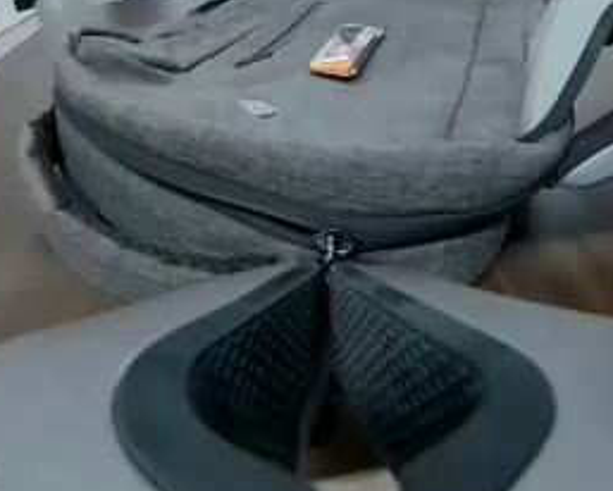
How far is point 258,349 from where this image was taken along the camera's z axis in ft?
0.304

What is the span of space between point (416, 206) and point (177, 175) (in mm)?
88

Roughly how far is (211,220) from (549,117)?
0.467ft

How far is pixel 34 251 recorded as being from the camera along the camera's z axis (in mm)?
215

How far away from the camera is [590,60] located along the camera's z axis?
0.112 meters

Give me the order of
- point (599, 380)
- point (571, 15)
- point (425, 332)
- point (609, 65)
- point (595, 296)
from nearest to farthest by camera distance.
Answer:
point (599, 380) < point (425, 332) < point (571, 15) < point (595, 296) < point (609, 65)

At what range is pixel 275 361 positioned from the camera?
0.101m

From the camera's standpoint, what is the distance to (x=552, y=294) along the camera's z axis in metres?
0.169

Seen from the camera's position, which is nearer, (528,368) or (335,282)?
(528,368)

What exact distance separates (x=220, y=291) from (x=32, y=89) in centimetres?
44.5

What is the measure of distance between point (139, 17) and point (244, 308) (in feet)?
2.014

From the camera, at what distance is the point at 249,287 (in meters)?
0.101

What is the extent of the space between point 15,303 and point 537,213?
309mm

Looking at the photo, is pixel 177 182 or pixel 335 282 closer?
pixel 335 282

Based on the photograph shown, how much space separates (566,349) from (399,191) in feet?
0.235

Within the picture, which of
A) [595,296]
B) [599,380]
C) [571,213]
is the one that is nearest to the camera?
[599,380]

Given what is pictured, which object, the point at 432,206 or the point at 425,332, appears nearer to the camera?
the point at 425,332

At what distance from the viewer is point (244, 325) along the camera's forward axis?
8.6 centimetres

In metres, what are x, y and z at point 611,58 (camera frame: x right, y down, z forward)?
(0.343, -0.171, 0.287)

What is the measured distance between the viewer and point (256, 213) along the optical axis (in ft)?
0.429

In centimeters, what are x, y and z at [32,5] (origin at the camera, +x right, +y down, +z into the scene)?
(-257.8, -189.7, 229.5)

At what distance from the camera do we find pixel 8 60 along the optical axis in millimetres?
417

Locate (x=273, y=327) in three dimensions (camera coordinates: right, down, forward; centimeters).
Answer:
(-0.8, 2.1, 9.7)
